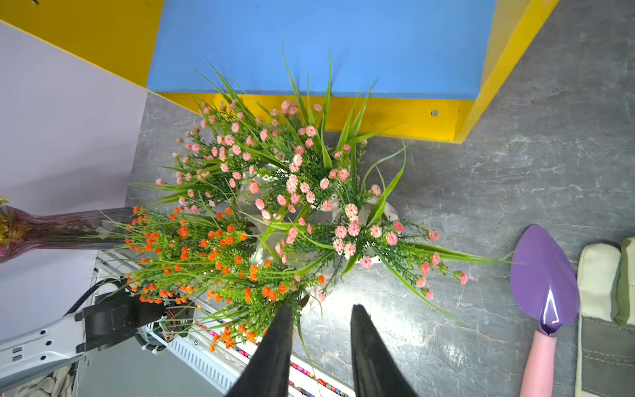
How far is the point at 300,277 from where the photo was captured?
0.248m

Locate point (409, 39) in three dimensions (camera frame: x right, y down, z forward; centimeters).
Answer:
(8.7, -13.7, 21.3)

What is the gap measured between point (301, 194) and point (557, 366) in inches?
13.83

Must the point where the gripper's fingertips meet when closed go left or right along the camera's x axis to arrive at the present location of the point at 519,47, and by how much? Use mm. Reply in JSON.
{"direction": "right", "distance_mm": 121}

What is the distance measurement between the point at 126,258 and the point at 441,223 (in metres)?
0.747

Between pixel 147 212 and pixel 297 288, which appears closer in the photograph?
pixel 297 288

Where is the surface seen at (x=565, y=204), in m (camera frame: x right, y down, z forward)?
(0.297, 0.013, 0.268)

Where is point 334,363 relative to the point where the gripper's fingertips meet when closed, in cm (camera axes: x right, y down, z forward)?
(2.4, 20.6, 26.4)

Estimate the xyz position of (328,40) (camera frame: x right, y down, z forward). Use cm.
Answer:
(1.0, -15.8, 24.8)

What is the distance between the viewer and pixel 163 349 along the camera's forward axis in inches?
20.08

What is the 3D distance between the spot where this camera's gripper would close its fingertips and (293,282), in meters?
0.165

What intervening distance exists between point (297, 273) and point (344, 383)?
23.7 centimetres

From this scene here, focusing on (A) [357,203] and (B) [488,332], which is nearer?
(A) [357,203]

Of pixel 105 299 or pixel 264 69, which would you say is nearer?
pixel 264 69

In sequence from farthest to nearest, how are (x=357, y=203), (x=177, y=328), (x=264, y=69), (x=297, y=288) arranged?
(x=177, y=328) > (x=264, y=69) > (x=297, y=288) > (x=357, y=203)

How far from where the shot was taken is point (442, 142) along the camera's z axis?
325mm

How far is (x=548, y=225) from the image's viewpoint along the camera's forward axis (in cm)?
27.2

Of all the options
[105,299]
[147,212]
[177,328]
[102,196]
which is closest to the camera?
[147,212]

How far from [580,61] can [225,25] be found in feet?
1.515

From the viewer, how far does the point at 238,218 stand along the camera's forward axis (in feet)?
1.034

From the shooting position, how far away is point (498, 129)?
30.0 centimetres

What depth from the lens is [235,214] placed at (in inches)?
12.34

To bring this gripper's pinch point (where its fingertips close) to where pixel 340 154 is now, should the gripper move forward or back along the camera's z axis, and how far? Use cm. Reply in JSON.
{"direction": "forward", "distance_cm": 13.8}

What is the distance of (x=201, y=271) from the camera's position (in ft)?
0.926

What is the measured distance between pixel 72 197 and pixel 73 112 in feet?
0.647

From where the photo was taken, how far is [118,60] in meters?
0.340

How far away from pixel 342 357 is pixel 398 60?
393 millimetres
